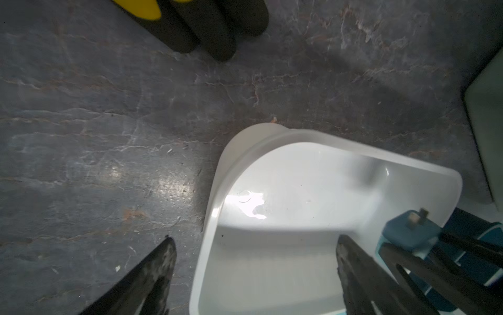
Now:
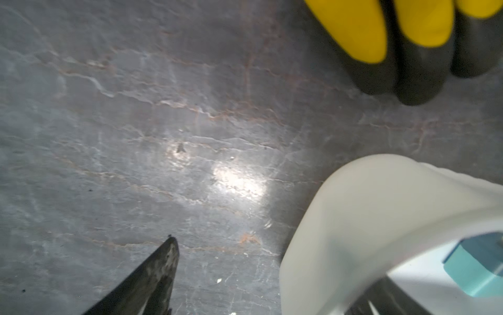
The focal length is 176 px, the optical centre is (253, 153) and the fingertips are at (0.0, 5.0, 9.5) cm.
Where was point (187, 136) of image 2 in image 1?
[15, 111]
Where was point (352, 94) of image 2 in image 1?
[177, 56]
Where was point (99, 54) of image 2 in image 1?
out of view
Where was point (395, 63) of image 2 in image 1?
[178, 22]
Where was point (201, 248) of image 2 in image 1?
[81, 236]
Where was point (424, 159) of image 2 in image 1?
[266, 110]
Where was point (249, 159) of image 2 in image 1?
[99, 128]
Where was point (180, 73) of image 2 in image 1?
out of view
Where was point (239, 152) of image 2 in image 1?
[85, 122]
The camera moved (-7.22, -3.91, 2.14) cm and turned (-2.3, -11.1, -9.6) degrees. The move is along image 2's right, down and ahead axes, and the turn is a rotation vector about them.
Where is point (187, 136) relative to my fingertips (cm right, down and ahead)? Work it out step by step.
In image 1: (15, 111)
Lens distortion: small
Without the rotation = (15, 111) rotated by (2.3, 11.1, 9.6) degrees = (98, 83)
Parallax in x = 98 - 187 = -89 px
Pixels from centre = 98 - 253 = -155 px
Depth = (focal length · move right - pixels from centre · move ahead) / parallax = (176 · (-7.22) - (-155) · 2.14) / (-89) = (-1270.72 - (-331.7)) / (-89) = -939.02 / (-89) = 10.6 cm
Right of the camera = (x - centre x) · depth / focal length = (187 - 253) · 10.6 / 176 = -4.0 cm
Down from the camera = (y - centre y) · depth / focal length = (136 - 153) · 10.6 / 176 = -1.0 cm
From the fingertips = (right, down, depth) - fingertips = (-4.0, -1.0, 10.6) - (0.0, 5.0, 9.5) = (-4.0, -6.0, 1.1) cm
Would closing now pinch that exact spot? no
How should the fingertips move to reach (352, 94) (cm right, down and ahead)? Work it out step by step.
In image 1: (177, 56)
Lens distortion: small
Without the rotation = (177, 56) rotated by (2.3, 11.1, 9.6) degrees = (230, 44)
Parallax in x = 230 - 352 = -122 px
Pixels from centre = 230 - 253 = -23 px
Depth = (focal length · move right - pixels from centre · move ahead) / parallax = (176 · (-7.22) - (-23) · 2.14) / (-122) = (-1270.72 - (-49.22)) / (-122) = -1221.5 / (-122) = 10.0 cm
Right of the camera ≈ 5.6 cm
Down from the camera ≈ -3.2 cm
From the fingertips = (right, down, depth) - fingertips = (5.6, -3.2, 10.0) - (0.0, 5.0, 9.5) = (5.6, -8.2, 0.5) cm
Would closing now pinch that exact spot? no
